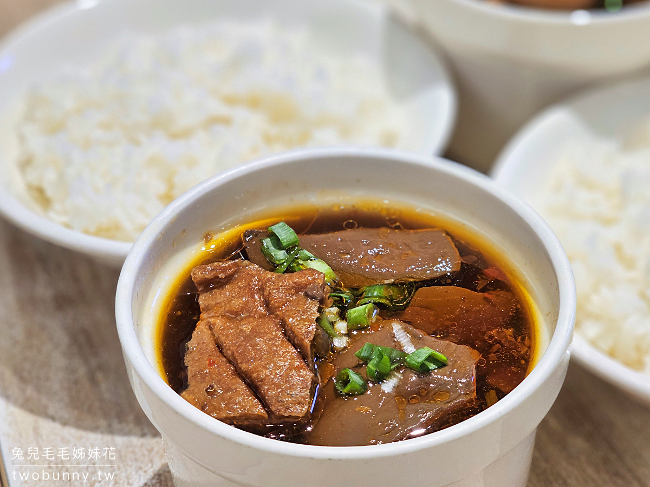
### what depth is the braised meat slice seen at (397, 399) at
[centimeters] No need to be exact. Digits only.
22

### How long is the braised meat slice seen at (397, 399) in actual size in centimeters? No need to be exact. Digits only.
4

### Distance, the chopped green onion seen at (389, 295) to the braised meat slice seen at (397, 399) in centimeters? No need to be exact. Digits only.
3

